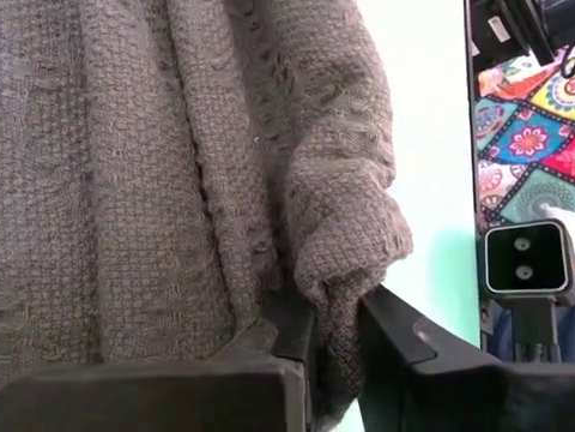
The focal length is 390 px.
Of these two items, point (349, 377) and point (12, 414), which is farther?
point (349, 377)

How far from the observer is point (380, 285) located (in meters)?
0.090

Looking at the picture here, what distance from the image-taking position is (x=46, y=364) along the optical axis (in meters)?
0.096

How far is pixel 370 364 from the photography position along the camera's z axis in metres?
0.075

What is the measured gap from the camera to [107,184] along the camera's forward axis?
10.3 centimetres

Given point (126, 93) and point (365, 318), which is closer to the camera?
point (365, 318)

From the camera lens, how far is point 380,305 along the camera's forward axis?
0.079m

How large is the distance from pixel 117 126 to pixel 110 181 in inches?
0.61

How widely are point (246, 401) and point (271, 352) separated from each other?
0.087 ft

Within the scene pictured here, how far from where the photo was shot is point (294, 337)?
0.067 m

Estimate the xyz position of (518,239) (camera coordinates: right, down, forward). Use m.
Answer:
(0.148, 0.015, 0.244)

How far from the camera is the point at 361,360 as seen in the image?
3.19 inches

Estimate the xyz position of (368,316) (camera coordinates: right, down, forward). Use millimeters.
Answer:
(16, 20, 77)

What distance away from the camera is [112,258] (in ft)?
0.332

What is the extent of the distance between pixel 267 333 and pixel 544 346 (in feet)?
0.767

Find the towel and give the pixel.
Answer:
[88,180]

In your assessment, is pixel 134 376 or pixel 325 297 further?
pixel 325 297

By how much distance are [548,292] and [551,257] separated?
0.021 metres
